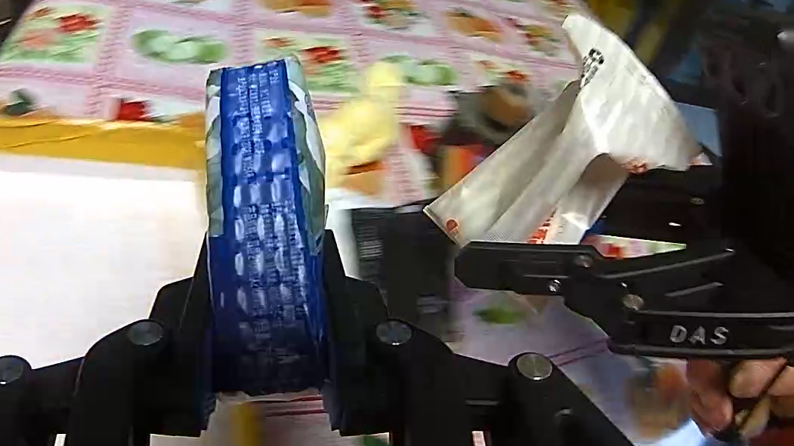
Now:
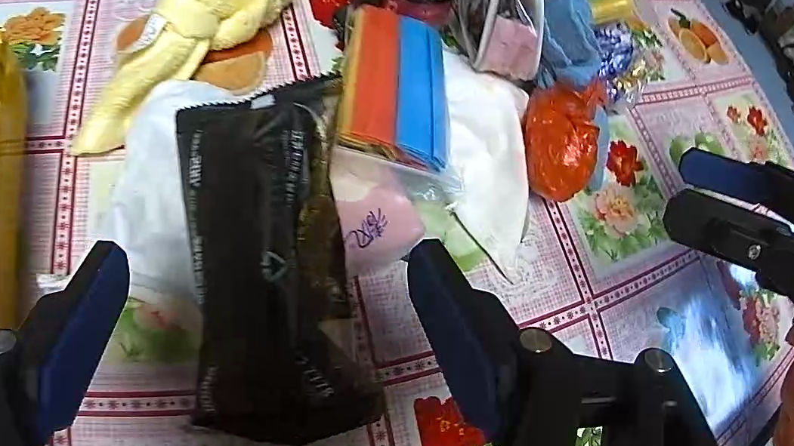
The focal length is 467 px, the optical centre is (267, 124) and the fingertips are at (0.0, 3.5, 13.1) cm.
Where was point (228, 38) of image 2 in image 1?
[364, 159]
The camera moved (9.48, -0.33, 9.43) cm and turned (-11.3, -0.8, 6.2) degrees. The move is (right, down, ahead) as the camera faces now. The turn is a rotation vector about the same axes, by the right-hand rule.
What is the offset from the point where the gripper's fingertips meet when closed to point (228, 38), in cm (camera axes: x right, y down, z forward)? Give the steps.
Same point in image 1: (364, 159)
Lens distortion: small
With the camera's turn undone = (364, 159) rotated by (11.3, 0.8, -6.2) degrees = (370, 55)
Shift in x = 370 - 228 = 142 px
Pixels from centre = 370 - 267 = 103 px
Depth = (focal length * move right - pixels from centre * move ahead) / shift = (467 * 9.48 - 103 * 9.43) / 142 = (4427.16 - 971.29) / 142 = 3455.87 / 142 = 24.3 cm
Right of the camera = (x - centre x) * depth / focal length = (228 - 267) * 24.3 / 467 = -2.0 cm
Down from the camera = (y - centre y) * depth / focal length = (38 - 124) * 24.3 / 467 = -4.5 cm
Offset = (right, down, depth) - fingertips = (-2.0, -4.5, 24.3) - (0.0, 3.5, 13.1) = (-2.0, -8.0, 11.2) cm
Between the fingers? no
